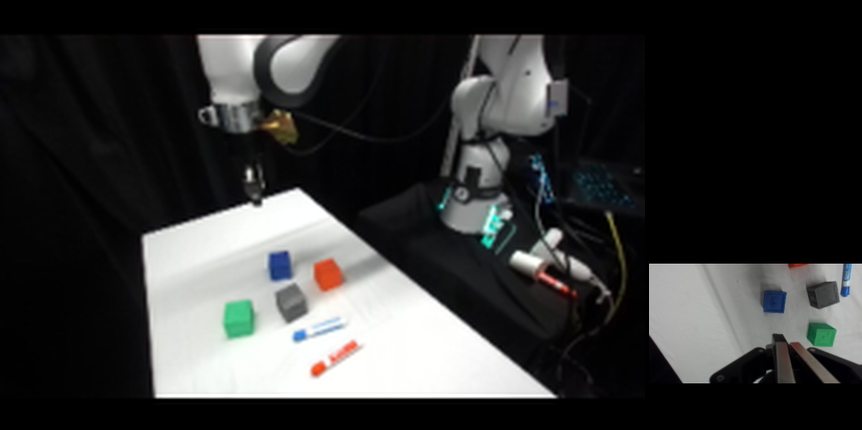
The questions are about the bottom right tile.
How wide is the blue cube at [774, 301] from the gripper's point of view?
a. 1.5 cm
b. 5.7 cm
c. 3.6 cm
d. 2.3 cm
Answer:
b
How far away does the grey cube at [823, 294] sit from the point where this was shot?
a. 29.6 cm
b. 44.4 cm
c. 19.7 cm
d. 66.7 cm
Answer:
a
